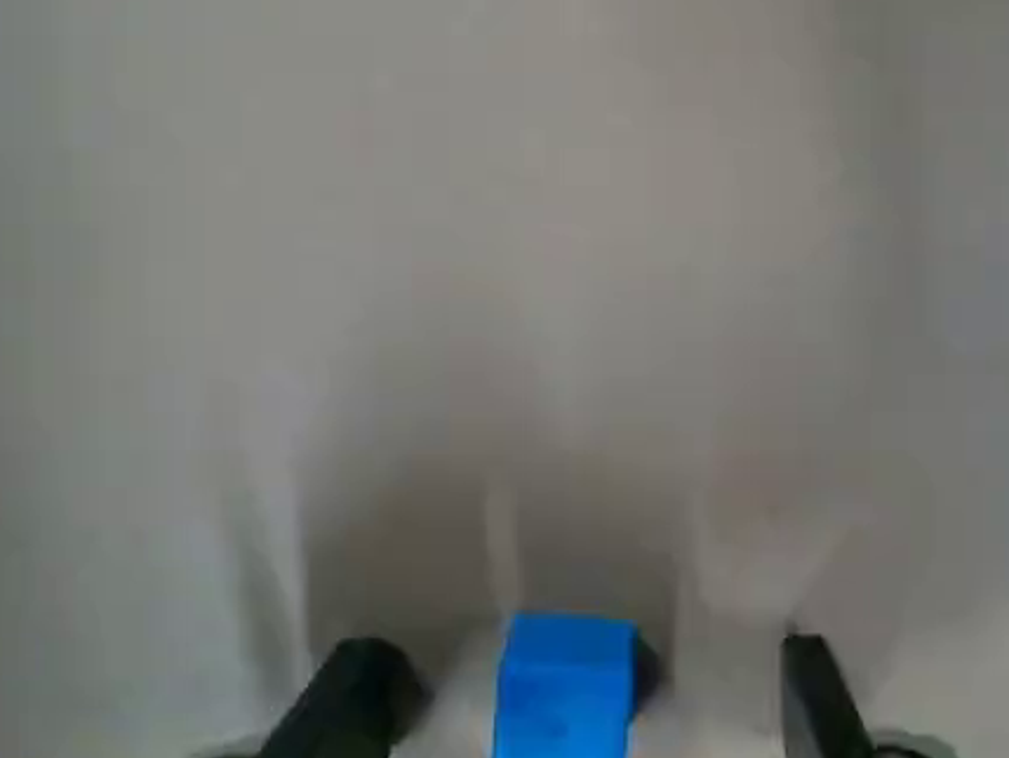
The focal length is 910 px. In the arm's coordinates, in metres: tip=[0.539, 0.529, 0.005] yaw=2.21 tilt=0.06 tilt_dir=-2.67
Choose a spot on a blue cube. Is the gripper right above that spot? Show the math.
Blue cube: at (565, 707)
Where the gripper would land: (590, 659)
Error right in the image ≈ -0.003 m
Error up in the image ≈ 0.003 m
Image right, in the arm's axes = (cos(yaw), sin(yaw)) = (cos(2.21), sin(2.21)) = (-0.597, 0.803)
Image up, in the arm's axes = (-sin(yaw), cos(yaw)) = (-0.803, -0.597)
Move = error right × image right + error up × image up = -0.003 × (-0.597, 0.803) + 0.003 × (-0.803, -0.597) = (-0.001, -0.004) m
New position = tip + move = (0.539, 0.529) + (-0.001, -0.004) = (0.538, 0.525) m
Distance to move = √((-0.001)² + (-0.004)²) = 0.004 m
Lined up (within 0.02 m)? 0.004 < 0.02, so yes
